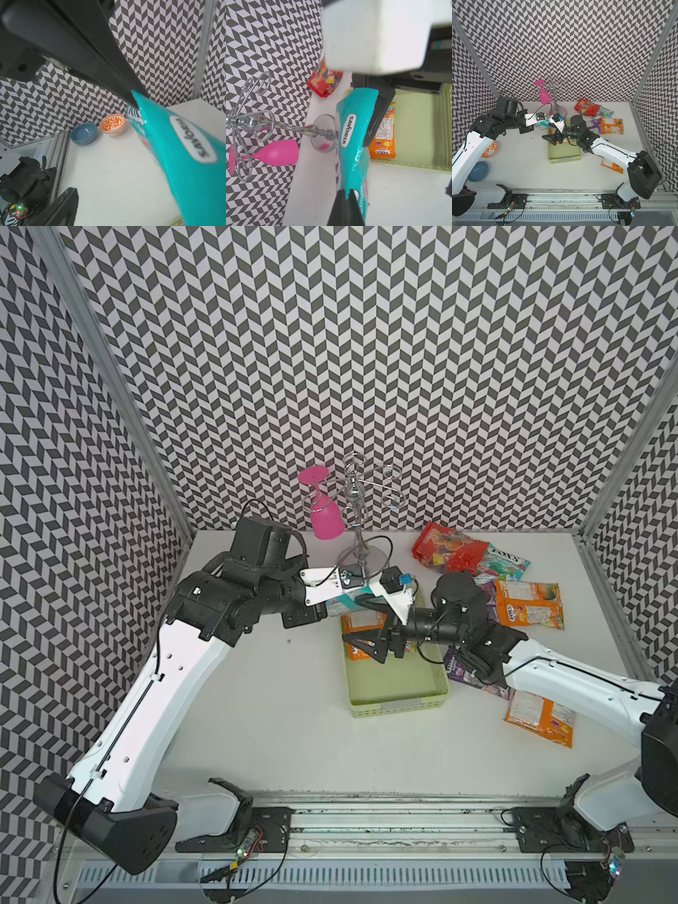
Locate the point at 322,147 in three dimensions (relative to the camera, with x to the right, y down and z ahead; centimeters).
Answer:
(-6.3, 13.0, 49.1)

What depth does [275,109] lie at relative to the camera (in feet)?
1.69

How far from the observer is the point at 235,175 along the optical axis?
41.6 cm

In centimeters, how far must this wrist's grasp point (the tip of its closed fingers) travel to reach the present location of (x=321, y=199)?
45.7

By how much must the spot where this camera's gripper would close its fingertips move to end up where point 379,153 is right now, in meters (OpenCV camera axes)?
(0.117, 0.055, 0.269)

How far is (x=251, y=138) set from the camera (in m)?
0.45

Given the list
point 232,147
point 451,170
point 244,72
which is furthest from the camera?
point 244,72

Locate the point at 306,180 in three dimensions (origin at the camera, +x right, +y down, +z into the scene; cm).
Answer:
(-13.7, 27.3, 52.7)

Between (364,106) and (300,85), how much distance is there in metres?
0.54

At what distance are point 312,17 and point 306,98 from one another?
355 mm

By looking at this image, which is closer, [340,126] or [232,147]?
[340,126]

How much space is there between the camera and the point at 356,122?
104mm

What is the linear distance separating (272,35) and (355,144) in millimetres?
551

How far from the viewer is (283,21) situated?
520 millimetres

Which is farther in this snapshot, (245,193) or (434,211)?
(245,193)

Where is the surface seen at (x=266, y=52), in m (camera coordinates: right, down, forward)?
(-0.263, -0.205, 0.474)

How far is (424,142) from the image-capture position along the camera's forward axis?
337mm

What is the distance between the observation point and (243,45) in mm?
420

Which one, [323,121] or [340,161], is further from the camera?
[323,121]

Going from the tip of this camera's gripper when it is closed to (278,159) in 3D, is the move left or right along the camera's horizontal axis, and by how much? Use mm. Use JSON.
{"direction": "left", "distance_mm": 190}

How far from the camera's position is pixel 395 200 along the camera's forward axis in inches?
13.22

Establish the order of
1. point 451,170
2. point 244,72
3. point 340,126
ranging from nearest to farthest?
point 340,126 < point 451,170 < point 244,72

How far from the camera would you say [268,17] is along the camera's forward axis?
47.4 centimetres

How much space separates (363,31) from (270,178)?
616mm

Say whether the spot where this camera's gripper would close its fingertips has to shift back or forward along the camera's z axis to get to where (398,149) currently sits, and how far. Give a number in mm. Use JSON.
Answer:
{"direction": "forward", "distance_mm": 274}

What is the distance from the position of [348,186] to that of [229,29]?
52.6 centimetres

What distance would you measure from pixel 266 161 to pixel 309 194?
9.34 inches
